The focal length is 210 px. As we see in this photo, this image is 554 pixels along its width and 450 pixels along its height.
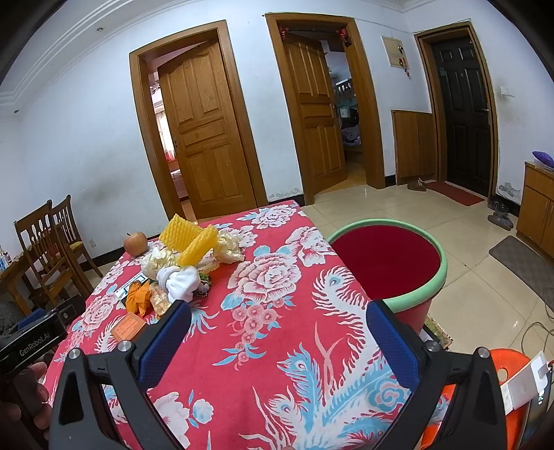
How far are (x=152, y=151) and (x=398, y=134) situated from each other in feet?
8.179

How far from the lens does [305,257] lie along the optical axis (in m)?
0.338

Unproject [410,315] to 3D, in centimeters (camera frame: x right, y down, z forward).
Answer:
(19.7, 11.1, 25.8)

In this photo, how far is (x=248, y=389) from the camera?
162 millimetres

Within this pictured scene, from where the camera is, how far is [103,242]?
5.830ft

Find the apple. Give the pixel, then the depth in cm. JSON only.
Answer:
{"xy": [136, 243], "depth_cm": 46.8}

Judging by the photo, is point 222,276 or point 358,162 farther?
point 358,162

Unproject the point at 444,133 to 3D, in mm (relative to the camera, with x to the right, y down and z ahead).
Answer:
(2080, -1351, 1795)

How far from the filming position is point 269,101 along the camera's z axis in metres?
1.572

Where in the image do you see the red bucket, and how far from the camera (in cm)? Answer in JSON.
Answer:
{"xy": [388, 263], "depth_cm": 43.7}

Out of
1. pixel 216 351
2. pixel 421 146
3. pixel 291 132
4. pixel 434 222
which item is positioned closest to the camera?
pixel 216 351

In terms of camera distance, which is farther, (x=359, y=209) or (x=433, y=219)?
(x=359, y=209)

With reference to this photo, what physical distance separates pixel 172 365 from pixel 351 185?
2579 millimetres

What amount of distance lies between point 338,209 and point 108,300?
1.817m

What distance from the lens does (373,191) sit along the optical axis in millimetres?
2110

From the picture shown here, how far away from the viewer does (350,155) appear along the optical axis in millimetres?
3456

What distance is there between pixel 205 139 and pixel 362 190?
1771mm

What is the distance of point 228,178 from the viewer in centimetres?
208.1

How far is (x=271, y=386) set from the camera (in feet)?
0.531
